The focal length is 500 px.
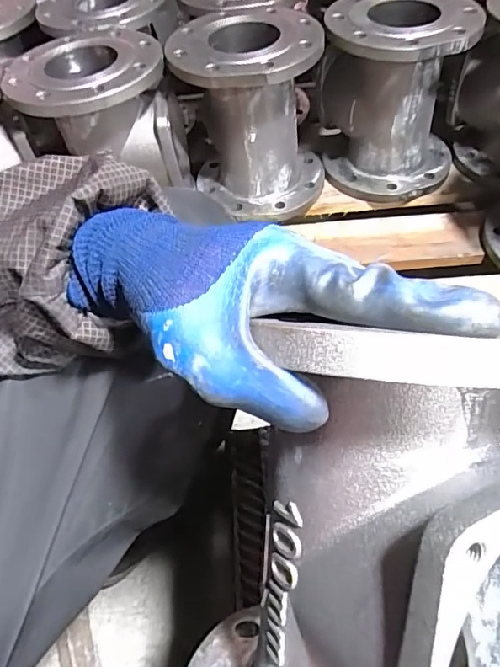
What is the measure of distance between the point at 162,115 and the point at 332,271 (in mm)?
575

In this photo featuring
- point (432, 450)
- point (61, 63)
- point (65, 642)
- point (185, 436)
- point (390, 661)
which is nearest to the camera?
point (390, 661)

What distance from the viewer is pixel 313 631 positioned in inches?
9.67

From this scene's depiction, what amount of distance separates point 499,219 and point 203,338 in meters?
0.67

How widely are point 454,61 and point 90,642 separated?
101.6cm

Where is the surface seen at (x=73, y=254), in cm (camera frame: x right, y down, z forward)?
(-8.6, -3.9, 24.7)

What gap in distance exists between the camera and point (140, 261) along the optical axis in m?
0.23

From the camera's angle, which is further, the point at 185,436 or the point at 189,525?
the point at 189,525

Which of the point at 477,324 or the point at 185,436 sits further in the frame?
the point at 185,436

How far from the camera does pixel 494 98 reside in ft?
2.37

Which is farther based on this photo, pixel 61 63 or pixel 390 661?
pixel 61 63

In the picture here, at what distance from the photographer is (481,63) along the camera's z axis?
702 mm

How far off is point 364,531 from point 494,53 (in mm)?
721

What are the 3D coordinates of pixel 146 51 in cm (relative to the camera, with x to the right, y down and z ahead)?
(-13.9, -37.8, 65.9)

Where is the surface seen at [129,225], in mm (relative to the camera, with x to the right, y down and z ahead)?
(-60, -54, 250)

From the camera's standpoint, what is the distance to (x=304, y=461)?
0.25 m

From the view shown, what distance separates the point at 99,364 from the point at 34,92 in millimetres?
485

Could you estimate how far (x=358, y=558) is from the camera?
0.749 feet

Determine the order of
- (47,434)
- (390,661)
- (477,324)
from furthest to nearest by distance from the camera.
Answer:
(47,434)
(390,661)
(477,324)

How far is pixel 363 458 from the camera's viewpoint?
0.23 m

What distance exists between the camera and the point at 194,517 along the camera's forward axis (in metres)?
0.65

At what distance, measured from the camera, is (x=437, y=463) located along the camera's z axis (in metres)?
0.23

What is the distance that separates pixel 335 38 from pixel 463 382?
1.995ft
